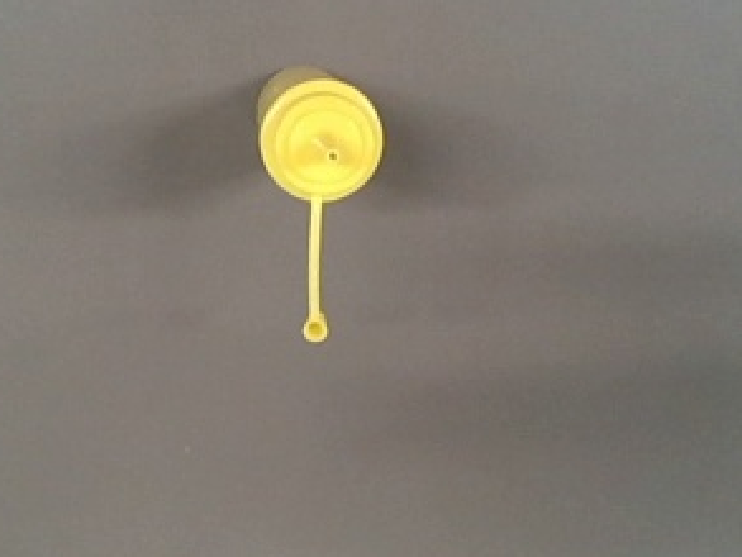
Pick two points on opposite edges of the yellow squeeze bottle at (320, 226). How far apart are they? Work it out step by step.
Actual size ≈ 11.3 cm
Edges: (320, 69), (320, 343)
Apparent size = 343 − 69 = 274 px
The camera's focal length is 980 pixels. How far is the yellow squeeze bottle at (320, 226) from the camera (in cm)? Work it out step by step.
Depth = focal length × actual size / apparent size = 980 × 11.3 / 274 = 40.4 cm
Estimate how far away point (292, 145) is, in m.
0.373
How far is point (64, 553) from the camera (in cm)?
57.6
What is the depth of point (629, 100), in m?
0.521
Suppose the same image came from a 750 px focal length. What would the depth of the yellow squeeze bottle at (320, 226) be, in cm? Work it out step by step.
Depth = focal length × actual size / apparent size = 750 × 11.3 / 274 = 30.9 cm
